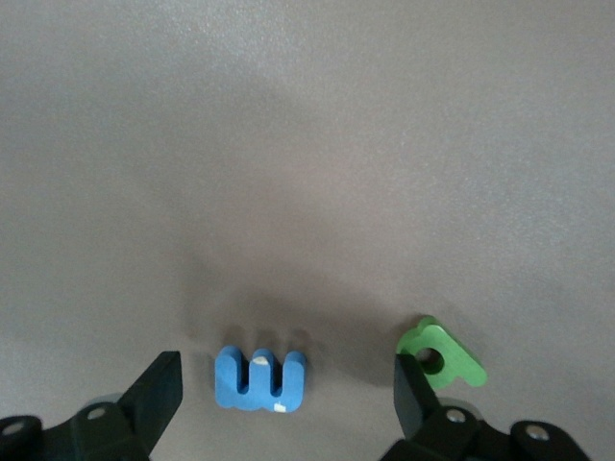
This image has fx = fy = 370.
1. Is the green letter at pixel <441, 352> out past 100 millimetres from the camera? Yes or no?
yes
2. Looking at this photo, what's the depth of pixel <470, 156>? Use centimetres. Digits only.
13.5
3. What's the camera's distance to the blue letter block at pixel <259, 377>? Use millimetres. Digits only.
148
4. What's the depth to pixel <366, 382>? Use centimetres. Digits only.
15.4
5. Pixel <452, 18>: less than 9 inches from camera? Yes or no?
yes
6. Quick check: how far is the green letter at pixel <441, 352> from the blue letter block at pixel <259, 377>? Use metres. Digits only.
0.071
